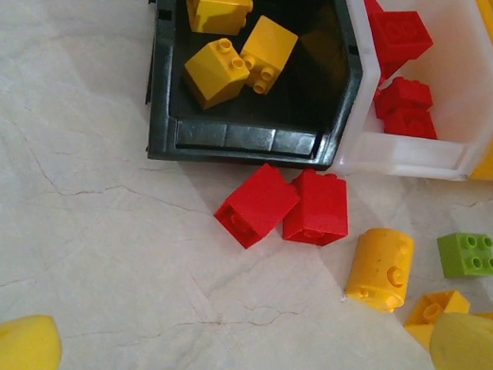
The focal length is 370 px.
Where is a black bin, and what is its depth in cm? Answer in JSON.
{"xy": [310, 3], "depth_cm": 26.5}
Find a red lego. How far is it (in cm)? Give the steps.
Position in the image: (405, 93)
Opposite edges: (398, 78), (404, 107)
Span in pixels = sqrt((404 - 398)**2 + (107 - 78)**2) = 30 px
Real span ~ 2.4 cm
Depth = focal length * real span / span in pixels = 370 * 2.4 / 30 = 29.6 cm
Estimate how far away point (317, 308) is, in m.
0.243
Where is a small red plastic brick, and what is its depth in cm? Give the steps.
Position in the image: (260, 202)
Opposite edges: (229, 232), (284, 181)
Span in pixels = sqrt((284 - 229)**2 + (232 - 181)**2) = 75 px
Real span ~ 4.8 cm
Depth = focal length * real span / span in pixels = 370 * 4.8 / 75 = 23.7 cm
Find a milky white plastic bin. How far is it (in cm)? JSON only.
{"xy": [460, 69], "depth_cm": 28.5}
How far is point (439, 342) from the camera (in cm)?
9.0
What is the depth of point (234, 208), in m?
0.215
